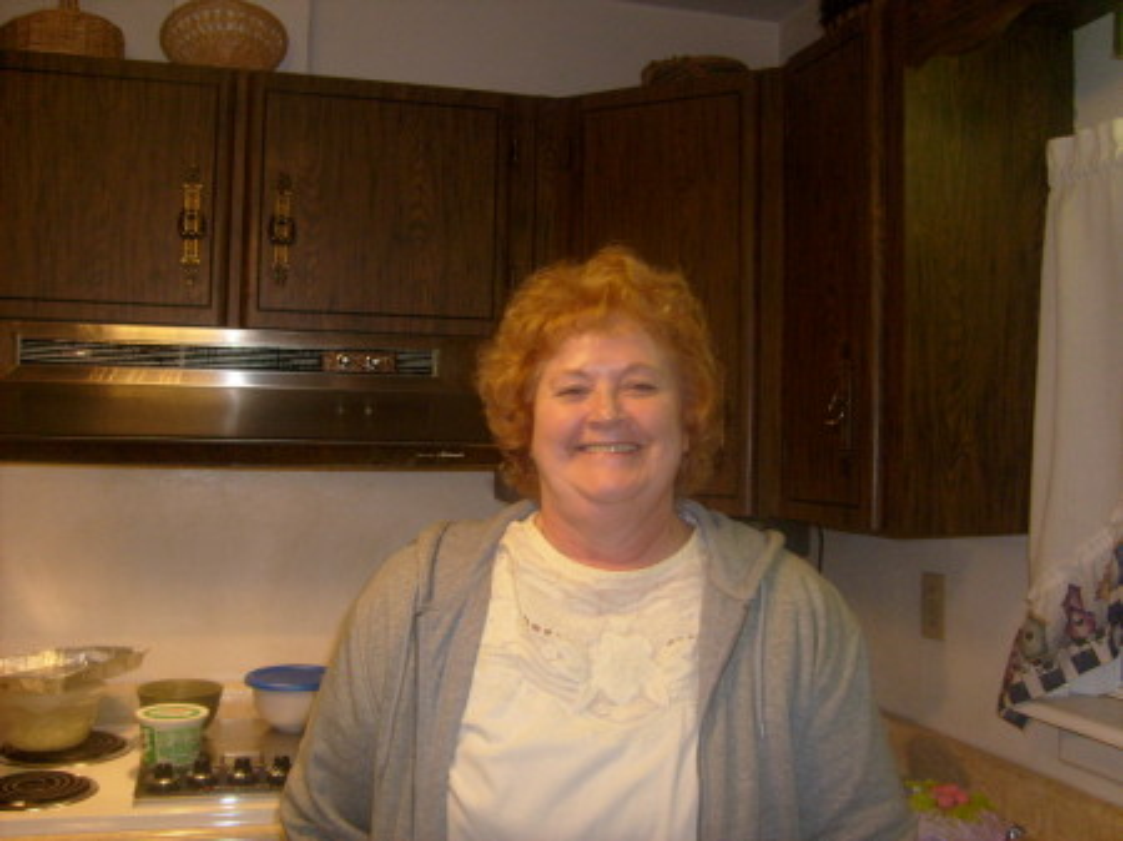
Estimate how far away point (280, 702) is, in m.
2.12
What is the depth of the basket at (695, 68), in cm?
211.0
